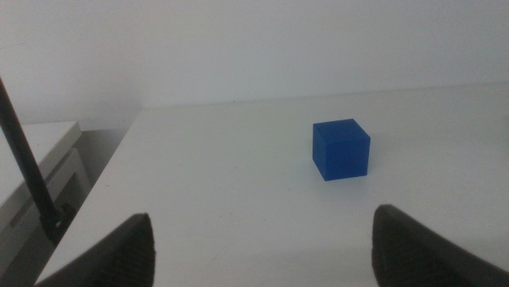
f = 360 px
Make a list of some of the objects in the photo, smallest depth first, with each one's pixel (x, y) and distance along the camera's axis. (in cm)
1. blue cube: [341, 148]; 39.6 cm
2. black pole: [55, 224]; 42.9 cm

